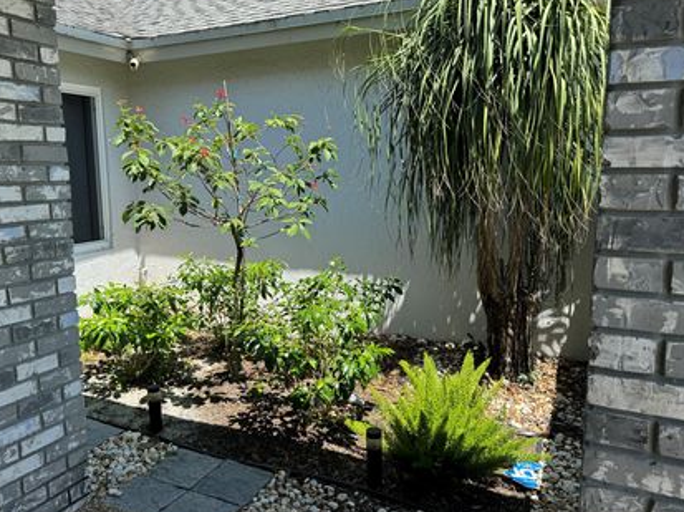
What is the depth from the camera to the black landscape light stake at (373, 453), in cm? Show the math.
Edge pixels: (373, 426), (375, 488)
Real span parallel to the image plane ~ 31.2 cm
Apparent span = sqrt((375 - 373)**2 + (488 - 426)**2) = 62 px
Focal length ~ 530 px
Distance = focal length * real span / apparent span = 530 * 31.2 / 62 = 266.7 cm
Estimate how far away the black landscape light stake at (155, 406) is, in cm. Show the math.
Edge pixels: (155, 385), (155, 434)
Real span parallel to the image plane ~ 30.7 cm
Apparent span = 434 - 385 = 49 px
Distance = focal length * real span / apparent span = 530 * 30.7 / 49 = 332.1 cm
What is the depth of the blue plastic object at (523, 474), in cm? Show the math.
Edge pixels: (502, 474), (543, 474)
Real span parallel to the image plane ~ 21.4 cm
Apparent span = 543 - 502 = 41 px
Distance = focal length * real span / apparent span = 530 * 21.4 / 41 = 276.6 cm
